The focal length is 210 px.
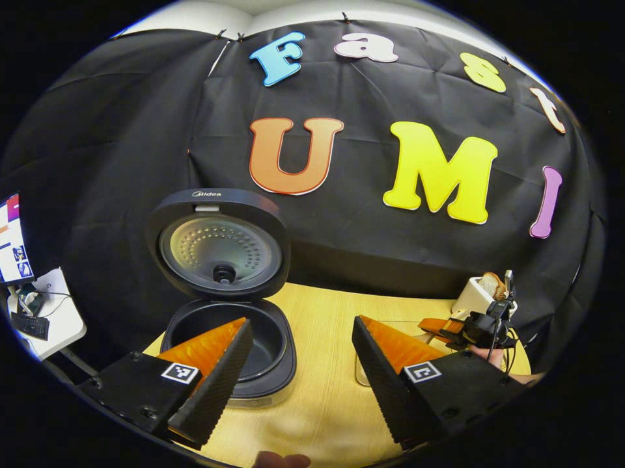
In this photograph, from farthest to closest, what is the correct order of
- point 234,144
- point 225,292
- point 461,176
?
point 234,144
point 461,176
point 225,292

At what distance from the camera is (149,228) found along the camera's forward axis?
0.201m

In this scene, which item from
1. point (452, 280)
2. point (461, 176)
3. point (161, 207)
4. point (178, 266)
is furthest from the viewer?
point (452, 280)

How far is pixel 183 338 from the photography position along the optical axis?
0.246m

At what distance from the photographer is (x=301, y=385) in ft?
0.964

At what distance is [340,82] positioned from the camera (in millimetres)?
475

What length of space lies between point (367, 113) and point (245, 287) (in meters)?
0.591

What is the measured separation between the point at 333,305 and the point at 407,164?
1.647ft

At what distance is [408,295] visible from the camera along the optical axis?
2.063 ft

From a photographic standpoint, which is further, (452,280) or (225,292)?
(452,280)

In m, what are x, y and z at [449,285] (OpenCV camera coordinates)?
(0.459, 0.191, 0.559)

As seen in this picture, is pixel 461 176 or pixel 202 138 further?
pixel 202 138

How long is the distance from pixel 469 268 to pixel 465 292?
0.289ft

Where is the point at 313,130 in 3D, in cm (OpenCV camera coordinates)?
(0.5, -35.4, 54.8)

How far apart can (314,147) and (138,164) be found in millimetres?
618

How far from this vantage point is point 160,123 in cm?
49.1

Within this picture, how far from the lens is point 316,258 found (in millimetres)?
637

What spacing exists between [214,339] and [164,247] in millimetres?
207

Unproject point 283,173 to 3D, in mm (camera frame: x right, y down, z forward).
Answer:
(-87, -208, 598)

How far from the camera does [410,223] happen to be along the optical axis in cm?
52.8

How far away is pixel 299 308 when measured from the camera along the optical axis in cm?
55.0

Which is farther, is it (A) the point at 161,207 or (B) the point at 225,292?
(B) the point at 225,292

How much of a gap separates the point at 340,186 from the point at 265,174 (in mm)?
239
